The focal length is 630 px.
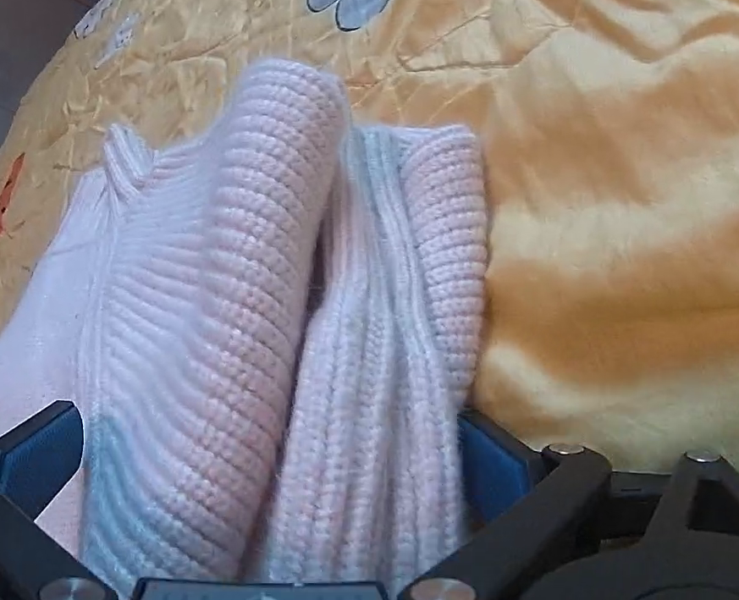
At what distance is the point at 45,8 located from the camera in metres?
1.30

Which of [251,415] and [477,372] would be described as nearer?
[251,415]

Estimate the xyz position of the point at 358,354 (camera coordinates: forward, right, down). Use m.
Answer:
(0.117, -0.002, 0.010)

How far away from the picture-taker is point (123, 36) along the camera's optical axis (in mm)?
507

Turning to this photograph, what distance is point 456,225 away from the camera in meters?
0.14

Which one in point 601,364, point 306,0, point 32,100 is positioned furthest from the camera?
point 32,100

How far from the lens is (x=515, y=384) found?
0.458ft

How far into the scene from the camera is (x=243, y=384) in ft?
0.36

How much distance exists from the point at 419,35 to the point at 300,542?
0.17 m

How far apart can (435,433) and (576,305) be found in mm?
44

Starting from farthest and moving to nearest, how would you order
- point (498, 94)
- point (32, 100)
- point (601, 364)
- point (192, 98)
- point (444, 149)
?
point (32, 100), point (192, 98), point (498, 94), point (444, 149), point (601, 364)

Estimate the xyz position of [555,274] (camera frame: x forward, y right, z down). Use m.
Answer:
(0.138, 0.042, -0.005)

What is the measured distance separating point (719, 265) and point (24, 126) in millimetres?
817

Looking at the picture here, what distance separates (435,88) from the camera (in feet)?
0.63

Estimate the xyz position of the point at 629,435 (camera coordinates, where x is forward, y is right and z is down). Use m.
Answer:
(0.118, 0.053, 0.027)

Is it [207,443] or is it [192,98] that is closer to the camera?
[207,443]

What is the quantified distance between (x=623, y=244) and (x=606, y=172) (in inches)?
0.81

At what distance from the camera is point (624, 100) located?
0.447 feet

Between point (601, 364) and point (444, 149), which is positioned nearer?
point (601, 364)

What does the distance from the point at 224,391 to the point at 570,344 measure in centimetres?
7.4

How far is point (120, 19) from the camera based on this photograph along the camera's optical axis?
550mm

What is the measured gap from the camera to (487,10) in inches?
7.31

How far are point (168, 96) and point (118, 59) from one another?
16.1 centimetres
